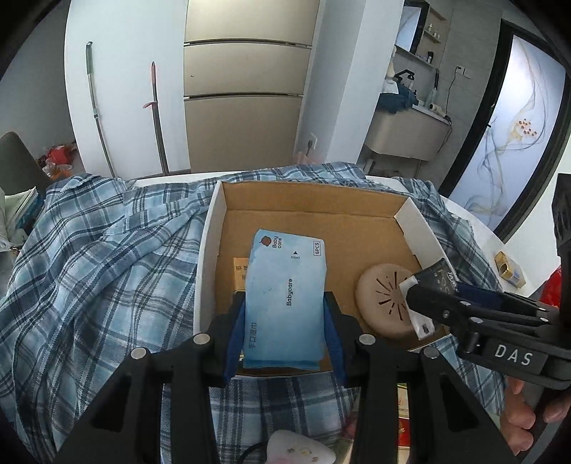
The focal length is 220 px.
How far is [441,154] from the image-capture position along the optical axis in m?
1.506

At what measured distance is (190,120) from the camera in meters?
0.783

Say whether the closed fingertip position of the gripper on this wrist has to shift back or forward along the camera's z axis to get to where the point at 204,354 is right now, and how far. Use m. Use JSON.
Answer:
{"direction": "back", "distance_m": 0.064}

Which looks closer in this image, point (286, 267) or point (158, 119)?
point (286, 267)

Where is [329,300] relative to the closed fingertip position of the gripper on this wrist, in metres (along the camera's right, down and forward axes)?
(0.023, -0.004, -0.022)

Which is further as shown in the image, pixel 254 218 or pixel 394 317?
pixel 254 218

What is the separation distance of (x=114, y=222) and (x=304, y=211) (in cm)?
24.2

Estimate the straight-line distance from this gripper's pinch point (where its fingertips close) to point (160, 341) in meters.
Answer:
0.102

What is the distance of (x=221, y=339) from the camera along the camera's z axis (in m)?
0.076

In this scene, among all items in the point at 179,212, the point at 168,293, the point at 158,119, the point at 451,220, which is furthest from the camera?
the point at 158,119

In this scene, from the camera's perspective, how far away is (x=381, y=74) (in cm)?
86.5

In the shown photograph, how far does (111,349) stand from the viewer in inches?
4.90

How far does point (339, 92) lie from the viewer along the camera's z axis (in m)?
0.972

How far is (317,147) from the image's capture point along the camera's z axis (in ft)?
4.372

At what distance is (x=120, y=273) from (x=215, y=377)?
173 mm

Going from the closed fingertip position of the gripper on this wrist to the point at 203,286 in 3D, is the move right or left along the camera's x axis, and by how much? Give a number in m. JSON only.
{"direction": "left", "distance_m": 0.057}

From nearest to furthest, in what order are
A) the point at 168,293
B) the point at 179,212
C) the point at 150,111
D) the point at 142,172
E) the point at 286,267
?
the point at 286,267, the point at 168,293, the point at 179,212, the point at 150,111, the point at 142,172

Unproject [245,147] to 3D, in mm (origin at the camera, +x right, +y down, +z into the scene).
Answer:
(-193, -445, 975)

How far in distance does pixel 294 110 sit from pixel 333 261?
915mm

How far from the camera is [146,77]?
0.835 m

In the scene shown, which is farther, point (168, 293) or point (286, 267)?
point (168, 293)

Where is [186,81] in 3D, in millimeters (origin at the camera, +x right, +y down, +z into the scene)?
(-398, -640, 645)

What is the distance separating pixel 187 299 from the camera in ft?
0.563

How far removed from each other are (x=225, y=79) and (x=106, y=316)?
91.7 centimetres

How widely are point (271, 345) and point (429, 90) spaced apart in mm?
2322

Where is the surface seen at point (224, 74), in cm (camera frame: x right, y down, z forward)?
(-24.7, -67.3, 67.6)

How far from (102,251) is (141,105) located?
1.377 metres
